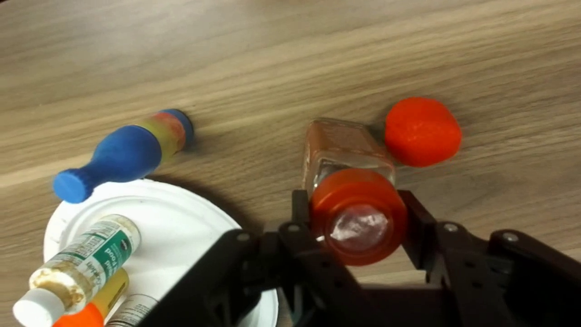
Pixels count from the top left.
Question: For my depth test, please say which of the point at (340, 124) and the point at (192, 304) is the farther object.
Answer: the point at (340, 124)

Question: Which of the point at (197, 303) and the green label located at (90, 261) is at the greater distance from the camera?
Answer: the green label located at (90, 261)

Question: Would you say the point at (481, 308) or the point at (359, 77) is farther from the camera?
Answer: the point at (359, 77)

Question: How far is the green label located at (90, 261) located from the point at (449, 112)? I need it in centimeters.
Answer: 26.9 centimeters

